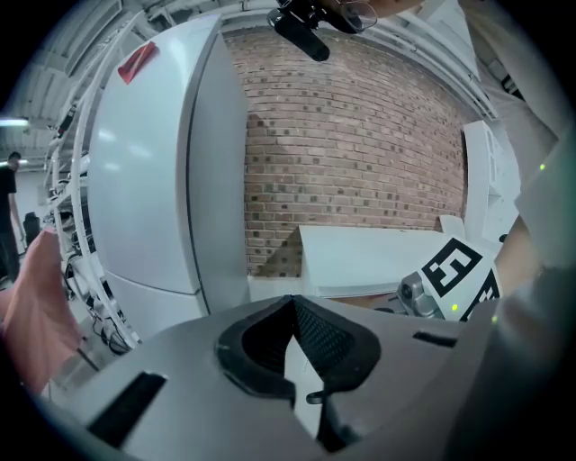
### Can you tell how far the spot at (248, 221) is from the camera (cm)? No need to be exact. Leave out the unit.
86

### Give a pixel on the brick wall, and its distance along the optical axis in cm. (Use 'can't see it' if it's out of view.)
(359, 144), 75 cm

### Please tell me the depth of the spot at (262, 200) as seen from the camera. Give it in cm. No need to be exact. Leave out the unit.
83

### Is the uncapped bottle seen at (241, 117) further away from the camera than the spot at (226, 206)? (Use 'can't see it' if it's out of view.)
can't see it

